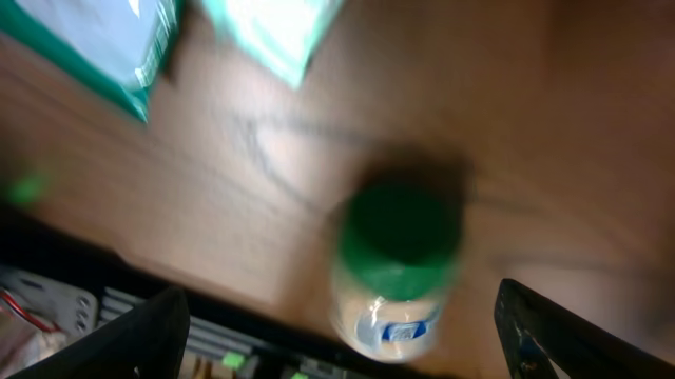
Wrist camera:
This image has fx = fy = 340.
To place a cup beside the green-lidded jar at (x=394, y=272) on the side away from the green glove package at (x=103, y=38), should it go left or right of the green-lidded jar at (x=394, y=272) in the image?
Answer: right
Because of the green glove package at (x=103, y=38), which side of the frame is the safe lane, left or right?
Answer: right
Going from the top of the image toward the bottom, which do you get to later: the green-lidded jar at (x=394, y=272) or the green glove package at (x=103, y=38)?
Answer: the green-lidded jar
